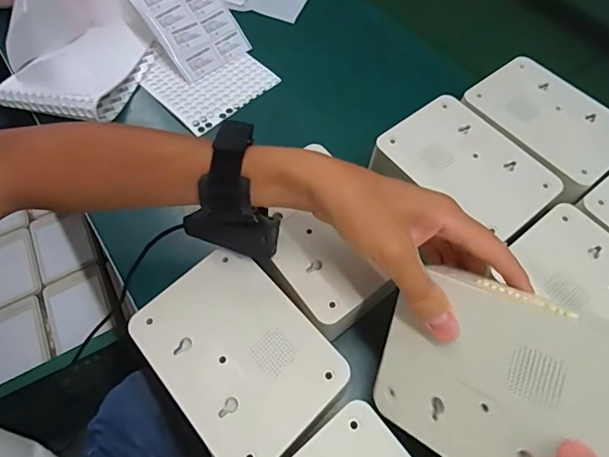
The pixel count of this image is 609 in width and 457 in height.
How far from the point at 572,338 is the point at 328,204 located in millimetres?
153

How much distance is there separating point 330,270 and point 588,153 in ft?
0.852

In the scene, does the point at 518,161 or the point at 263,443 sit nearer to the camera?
the point at 263,443

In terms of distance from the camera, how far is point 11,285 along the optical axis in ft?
2.754

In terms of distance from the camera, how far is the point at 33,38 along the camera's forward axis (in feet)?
1.566

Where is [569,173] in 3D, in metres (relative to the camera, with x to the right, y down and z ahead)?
(0.232, -0.051, 0.406)

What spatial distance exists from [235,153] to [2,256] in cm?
72.7

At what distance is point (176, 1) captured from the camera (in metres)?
0.495

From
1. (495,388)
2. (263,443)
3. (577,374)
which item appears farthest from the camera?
(263,443)

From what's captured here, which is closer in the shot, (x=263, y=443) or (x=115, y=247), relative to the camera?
(x=263, y=443)

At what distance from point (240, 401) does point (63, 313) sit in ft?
1.932

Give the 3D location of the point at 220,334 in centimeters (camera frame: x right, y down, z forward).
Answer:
(-6.2, 7.4, 34.4)

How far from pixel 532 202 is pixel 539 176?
0.030 m

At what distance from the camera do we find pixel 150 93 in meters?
0.507

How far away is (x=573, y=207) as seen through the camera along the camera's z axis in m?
0.393

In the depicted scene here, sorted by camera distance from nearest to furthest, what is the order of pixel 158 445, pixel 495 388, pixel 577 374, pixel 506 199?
pixel 577 374 < pixel 495 388 < pixel 506 199 < pixel 158 445

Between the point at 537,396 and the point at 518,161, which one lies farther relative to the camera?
the point at 518,161

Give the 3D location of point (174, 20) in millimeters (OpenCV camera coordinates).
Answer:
(-153, -242, 496)

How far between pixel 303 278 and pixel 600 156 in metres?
0.289

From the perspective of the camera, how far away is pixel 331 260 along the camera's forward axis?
0.371 m

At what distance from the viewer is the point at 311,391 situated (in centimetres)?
32.9

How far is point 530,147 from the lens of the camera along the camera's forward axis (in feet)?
1.382

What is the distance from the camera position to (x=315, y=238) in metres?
0.378
